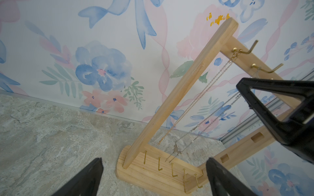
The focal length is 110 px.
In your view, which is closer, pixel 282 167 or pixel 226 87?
pixel 226 87

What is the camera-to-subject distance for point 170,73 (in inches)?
14.51

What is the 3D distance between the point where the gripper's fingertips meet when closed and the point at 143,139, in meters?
0.151

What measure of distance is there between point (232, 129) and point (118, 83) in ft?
2.409

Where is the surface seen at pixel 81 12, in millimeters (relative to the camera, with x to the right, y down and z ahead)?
(-156, -174, 232)

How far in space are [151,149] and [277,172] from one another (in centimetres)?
66.7

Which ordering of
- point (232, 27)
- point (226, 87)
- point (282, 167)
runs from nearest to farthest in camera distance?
point (232, 27) < point (226, 87) < point (282, 167)

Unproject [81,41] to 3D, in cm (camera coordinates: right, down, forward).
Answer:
(-17.6, -13.2, 26.4)

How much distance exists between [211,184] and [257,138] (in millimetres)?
236

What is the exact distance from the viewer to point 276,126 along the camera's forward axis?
0.382 feet

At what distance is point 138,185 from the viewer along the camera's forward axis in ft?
0.946

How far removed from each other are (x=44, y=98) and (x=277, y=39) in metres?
0.768

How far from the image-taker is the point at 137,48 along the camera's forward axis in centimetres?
29.9

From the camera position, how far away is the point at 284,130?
11.1 centimetres

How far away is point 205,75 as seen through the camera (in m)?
0.402

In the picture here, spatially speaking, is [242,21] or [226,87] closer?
[242,21]

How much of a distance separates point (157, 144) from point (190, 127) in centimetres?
25.6

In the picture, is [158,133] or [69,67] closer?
[69,67]

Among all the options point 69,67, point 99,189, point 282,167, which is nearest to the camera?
point 99,189

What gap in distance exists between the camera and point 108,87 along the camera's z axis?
1.162 feet

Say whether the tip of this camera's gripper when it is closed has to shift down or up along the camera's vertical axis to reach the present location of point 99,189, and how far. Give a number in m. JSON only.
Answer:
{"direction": "down", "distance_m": 0.139}

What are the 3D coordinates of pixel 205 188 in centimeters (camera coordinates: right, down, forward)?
(18.5, 30.2, 39.8)

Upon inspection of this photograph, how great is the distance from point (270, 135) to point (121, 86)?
1.272 ft

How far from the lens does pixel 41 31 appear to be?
9.38 inches

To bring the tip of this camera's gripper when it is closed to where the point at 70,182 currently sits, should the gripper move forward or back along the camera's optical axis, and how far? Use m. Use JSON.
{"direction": "back", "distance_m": 0.029}

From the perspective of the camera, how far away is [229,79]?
1.435 ft

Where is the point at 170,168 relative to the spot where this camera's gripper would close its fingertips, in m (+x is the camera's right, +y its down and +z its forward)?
(0.051, 0.165, 0.269)
